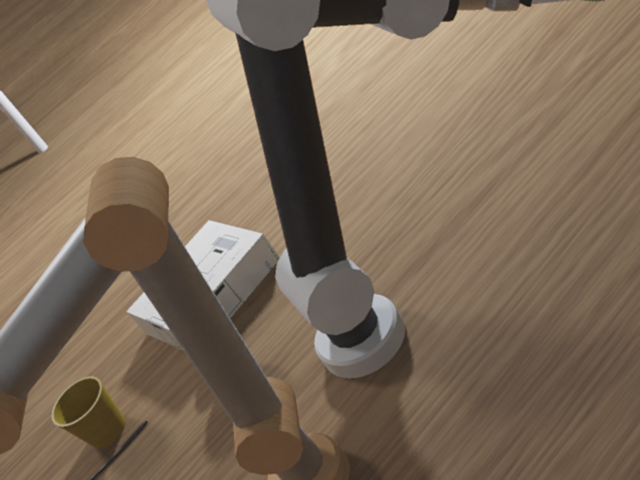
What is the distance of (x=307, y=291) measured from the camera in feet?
3.514

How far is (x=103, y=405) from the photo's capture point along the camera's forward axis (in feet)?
4.168

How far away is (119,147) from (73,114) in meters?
0.370

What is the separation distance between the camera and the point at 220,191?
1.679 m

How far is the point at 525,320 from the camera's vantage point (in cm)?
109.1

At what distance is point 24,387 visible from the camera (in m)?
0.830

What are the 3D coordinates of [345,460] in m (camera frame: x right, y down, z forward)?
(0.030, 0.261, 1.049)

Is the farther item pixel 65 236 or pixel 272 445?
pixel 65 236

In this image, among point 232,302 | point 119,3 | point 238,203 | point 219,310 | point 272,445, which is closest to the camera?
point 219,310

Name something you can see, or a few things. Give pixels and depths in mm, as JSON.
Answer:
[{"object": "cup", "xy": [96, 421], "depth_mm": 1264}]

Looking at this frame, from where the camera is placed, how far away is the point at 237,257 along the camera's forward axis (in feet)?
4.540

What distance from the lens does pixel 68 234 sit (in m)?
1.856

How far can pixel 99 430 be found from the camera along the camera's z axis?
4.183ft

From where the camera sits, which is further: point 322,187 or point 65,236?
point 65,236

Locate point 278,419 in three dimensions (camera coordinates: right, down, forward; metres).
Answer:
(-0.045, 0.195, 0.962)

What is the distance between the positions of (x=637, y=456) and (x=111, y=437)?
746 millimetres

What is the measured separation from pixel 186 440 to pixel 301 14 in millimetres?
623

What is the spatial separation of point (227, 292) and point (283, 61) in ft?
1.690
